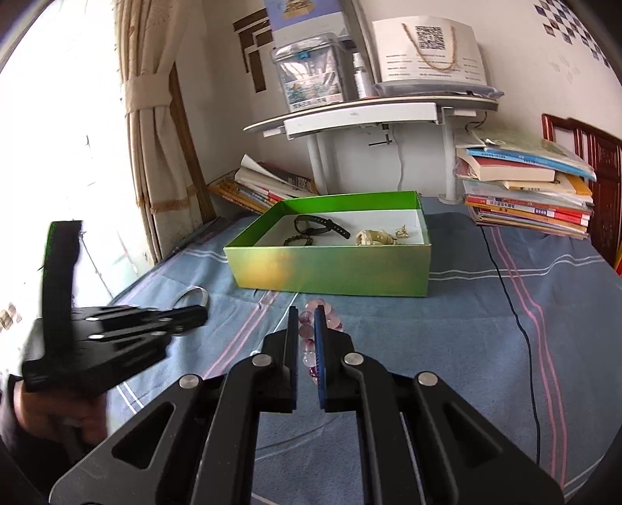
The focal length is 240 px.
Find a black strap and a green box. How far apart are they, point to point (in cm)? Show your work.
Black strap: at (307, 218), depth ≈ 46.8 cm
Green box: at (366, 270), depth ≈ 27.3 cm
Offset in the image plane ≈ 11.2 cm
Depth offset = 46.8 − 27.3 = 19.5 cm
Straight-line distance = √(offset in the image plane² + depth offset²) = √(11.2² + 19.5²) = 22.5 cm
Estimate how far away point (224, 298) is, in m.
0.348
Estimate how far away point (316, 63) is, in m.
0.391
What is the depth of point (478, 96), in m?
0.234
